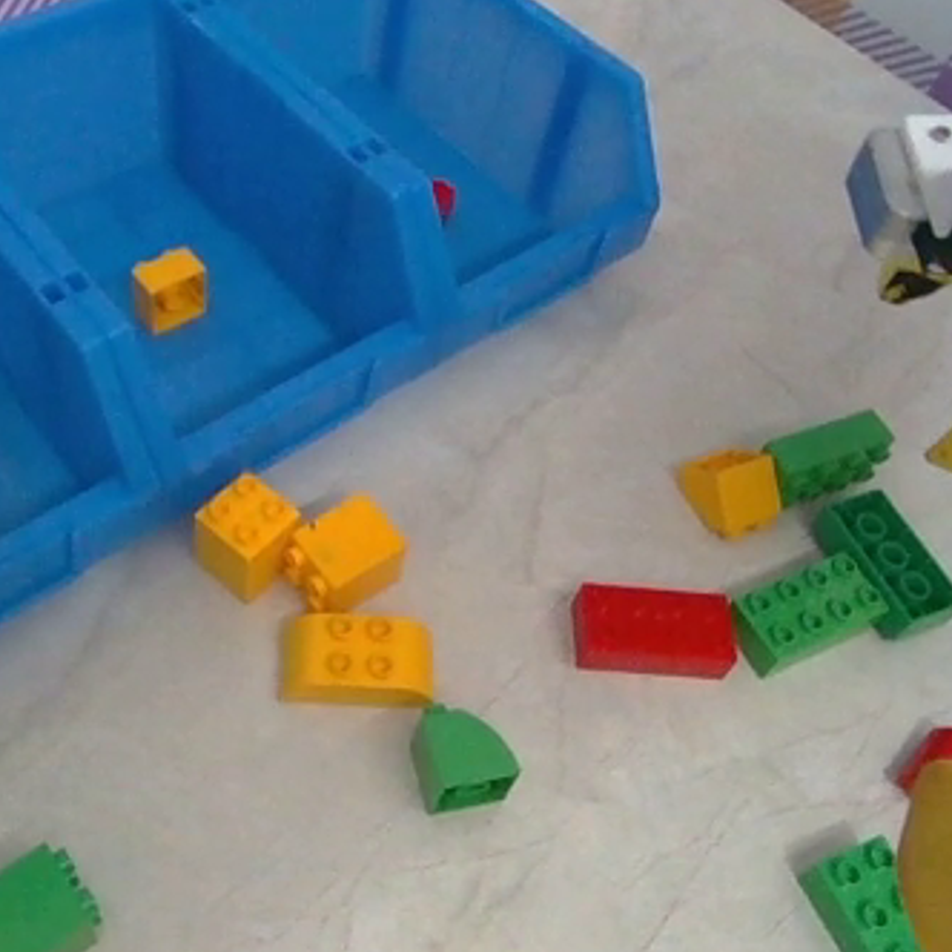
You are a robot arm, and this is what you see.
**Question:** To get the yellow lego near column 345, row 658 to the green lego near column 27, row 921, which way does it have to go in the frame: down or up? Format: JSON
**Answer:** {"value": "down"}

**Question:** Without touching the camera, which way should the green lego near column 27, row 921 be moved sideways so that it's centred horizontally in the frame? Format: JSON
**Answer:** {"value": "right"}

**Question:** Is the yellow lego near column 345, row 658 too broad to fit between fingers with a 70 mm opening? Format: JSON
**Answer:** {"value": false}

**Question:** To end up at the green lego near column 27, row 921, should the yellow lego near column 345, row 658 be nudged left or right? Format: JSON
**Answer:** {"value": "left"}

